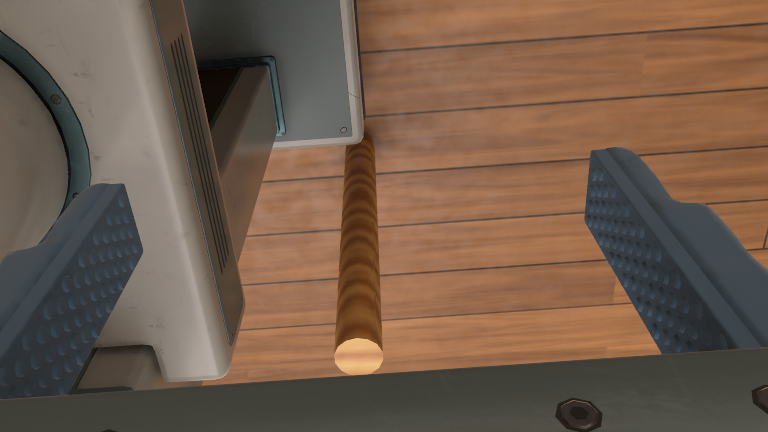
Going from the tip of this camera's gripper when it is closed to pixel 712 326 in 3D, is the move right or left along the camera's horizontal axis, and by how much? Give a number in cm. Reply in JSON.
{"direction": "right", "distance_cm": 5.7}

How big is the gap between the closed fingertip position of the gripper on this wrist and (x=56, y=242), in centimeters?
6.8

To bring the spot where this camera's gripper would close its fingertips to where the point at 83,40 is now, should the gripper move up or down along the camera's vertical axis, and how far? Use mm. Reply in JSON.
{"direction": "up", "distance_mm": 88}

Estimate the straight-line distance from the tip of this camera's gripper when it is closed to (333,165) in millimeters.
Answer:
1239

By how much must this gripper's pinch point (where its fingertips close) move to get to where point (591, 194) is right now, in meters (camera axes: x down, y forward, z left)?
(-0.002, -0.006, -0.055)

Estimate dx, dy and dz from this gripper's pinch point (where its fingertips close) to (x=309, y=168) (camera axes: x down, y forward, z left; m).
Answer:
(-0.096, 1.233, 0.150)

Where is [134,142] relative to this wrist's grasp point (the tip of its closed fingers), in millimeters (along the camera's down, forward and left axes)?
(-38, 210, 134)

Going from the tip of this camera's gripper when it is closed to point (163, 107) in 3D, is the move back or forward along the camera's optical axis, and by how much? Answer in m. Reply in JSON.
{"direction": "forward", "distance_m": 0.205}

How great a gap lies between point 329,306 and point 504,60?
690 mm

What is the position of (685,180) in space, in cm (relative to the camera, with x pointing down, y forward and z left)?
(-7.7, 143.5, -65.0)

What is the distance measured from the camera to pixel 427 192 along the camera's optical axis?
1.43 meters

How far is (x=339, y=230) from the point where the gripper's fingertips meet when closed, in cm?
131.2

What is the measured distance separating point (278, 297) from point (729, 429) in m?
1.53

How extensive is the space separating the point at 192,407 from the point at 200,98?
1.265 ft

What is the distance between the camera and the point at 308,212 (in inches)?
57.00

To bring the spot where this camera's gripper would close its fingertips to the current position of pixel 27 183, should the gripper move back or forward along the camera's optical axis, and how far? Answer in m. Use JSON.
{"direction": "forward", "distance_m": 0.164}

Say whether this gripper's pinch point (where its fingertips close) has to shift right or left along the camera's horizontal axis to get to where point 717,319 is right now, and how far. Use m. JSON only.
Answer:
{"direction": "right", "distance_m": 0.057}

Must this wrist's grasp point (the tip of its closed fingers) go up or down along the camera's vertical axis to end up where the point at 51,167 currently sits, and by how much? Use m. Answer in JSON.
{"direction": "up", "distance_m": 0.022}

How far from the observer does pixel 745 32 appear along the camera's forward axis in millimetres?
1281

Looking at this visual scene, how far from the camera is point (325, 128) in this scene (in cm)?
108.6
